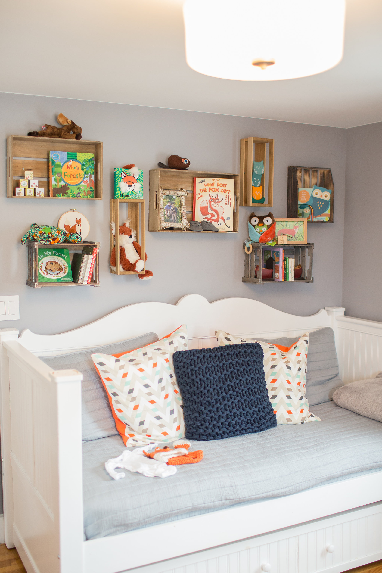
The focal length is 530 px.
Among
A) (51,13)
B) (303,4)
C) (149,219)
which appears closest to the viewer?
(303,4)

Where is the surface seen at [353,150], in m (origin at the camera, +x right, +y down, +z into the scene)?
(1.02, -0.85, 3.34)

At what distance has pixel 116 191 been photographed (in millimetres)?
2699

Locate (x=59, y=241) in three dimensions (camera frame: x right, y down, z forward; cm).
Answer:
(-61, -21, 250)

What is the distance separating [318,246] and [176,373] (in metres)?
1.42

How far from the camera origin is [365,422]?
2.62m

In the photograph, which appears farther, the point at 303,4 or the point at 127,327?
the point at 127,327

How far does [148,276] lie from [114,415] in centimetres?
76

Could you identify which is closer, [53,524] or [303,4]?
[303,4]

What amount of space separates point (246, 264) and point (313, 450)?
1204mm

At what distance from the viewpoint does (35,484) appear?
6.66ft

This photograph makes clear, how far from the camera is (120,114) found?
8.95ft

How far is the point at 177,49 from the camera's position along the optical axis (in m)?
1.92

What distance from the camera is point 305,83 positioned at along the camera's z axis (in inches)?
89.1

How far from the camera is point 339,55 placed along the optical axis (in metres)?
1.15

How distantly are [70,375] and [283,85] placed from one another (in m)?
1.53

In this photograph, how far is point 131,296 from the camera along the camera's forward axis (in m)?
2.83

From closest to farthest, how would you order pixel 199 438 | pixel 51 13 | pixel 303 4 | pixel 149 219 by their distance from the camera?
pixel 303 4
pixel 51 13
pixel 199 438
pixel 149 219

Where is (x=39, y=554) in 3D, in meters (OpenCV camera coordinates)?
(-0.58, 1.03, 2.02)

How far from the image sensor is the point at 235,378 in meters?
2.48

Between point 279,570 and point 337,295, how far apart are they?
72.3 inches

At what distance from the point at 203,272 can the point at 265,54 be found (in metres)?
1.91

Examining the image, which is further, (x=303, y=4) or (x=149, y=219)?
(x=149, y=219)
